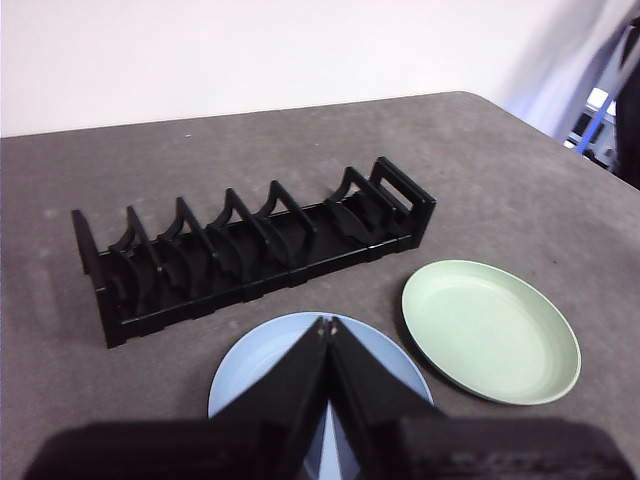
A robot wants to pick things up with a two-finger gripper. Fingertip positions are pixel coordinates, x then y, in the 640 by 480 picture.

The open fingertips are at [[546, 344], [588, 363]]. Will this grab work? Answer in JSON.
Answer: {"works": true}

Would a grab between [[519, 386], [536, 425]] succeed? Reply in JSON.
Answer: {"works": true}

